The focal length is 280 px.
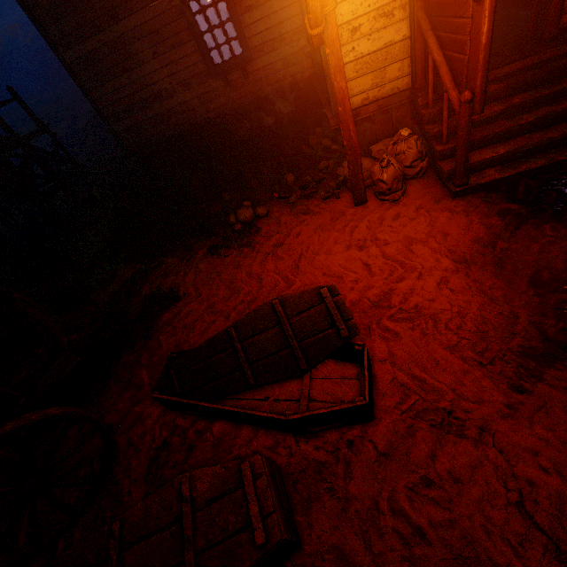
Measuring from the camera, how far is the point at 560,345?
2.12m

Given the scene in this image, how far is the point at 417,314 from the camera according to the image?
270cm

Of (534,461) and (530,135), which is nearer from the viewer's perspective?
(534,461)

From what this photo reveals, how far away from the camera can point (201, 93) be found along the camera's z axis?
7660 millimetres

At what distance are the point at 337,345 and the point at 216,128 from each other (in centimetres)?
825

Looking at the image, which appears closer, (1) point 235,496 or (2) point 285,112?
(1) point 235,496

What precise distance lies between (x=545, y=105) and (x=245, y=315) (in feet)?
15.0

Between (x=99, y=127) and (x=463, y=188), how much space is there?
2354 centimetres

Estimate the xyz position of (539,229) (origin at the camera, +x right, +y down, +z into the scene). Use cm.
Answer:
(263, -55, 291)

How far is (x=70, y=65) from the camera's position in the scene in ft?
23.8

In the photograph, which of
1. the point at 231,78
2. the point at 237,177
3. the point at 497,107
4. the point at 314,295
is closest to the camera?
the point at 314,295

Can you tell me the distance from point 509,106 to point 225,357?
4583mm

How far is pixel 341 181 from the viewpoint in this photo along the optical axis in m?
4.25

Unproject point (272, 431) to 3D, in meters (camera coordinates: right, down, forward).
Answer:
(-0.09, 1.25, 2.39)

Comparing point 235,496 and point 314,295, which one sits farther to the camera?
point 314,295

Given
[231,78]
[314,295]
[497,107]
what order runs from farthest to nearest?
[231,78], [497,107], [314,295]

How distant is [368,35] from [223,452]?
17.3 feet

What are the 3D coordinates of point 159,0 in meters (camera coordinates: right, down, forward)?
(-2.83, -6.43, 6.44)

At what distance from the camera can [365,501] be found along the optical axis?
1880 millimetres

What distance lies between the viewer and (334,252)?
12.3 ft

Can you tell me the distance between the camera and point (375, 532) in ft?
5.79

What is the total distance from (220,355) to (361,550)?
1.74 metres

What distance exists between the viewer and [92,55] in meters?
7.11
